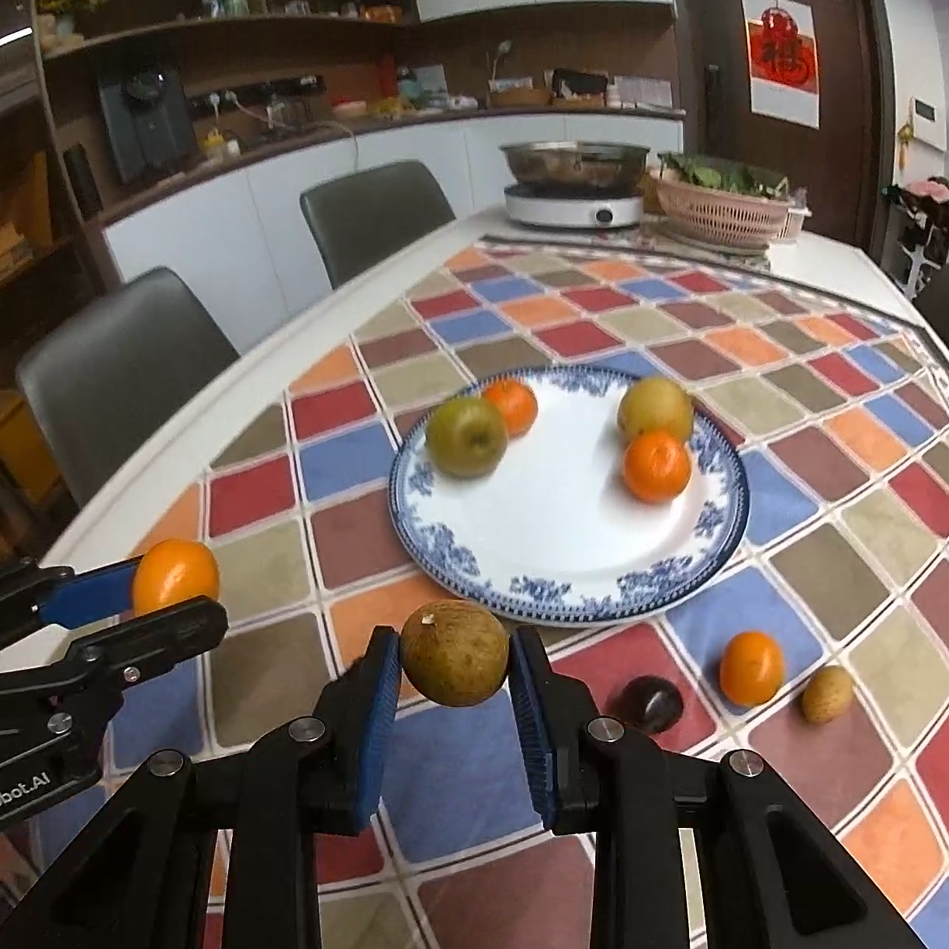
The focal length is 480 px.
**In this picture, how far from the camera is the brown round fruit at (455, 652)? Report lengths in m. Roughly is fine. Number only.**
0.10

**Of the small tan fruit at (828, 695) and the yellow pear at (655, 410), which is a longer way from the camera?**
yellow pear

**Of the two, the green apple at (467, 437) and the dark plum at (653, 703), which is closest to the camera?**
dark plum

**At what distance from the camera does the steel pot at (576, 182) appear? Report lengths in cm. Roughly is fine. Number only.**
60

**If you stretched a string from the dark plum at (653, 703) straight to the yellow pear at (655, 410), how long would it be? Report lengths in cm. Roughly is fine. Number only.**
17

